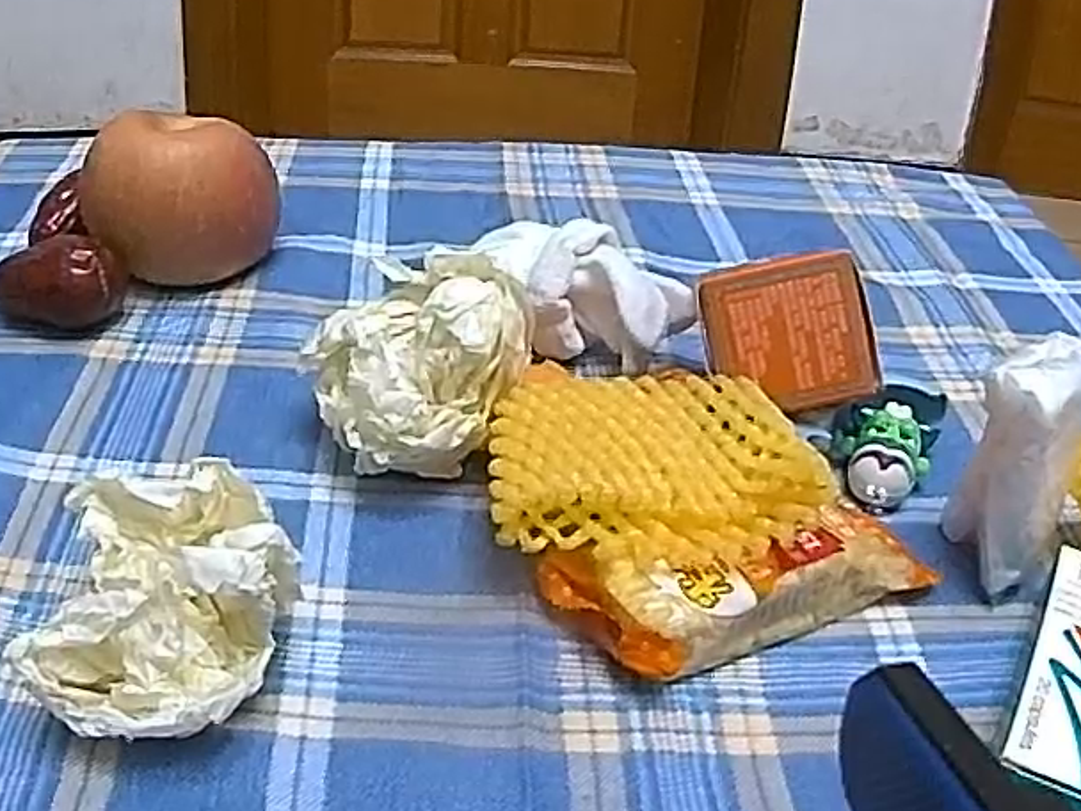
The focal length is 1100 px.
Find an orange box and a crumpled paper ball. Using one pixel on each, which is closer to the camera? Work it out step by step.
Orange box: at (779, 329), depth: about 30.7 cm
Crumpled paper ball: at (162, 600), depth: about 23.0 cm
Depths: 23.0 < 30.7
Closer to the camera: crumpled paper ball
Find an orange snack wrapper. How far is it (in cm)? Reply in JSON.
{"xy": [735, 580], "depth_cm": 25.3}
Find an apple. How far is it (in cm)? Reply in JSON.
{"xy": [182, 194], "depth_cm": 38.6}
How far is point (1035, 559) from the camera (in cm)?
26.3
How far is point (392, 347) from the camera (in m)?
0.301
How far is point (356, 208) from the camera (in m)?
0.477
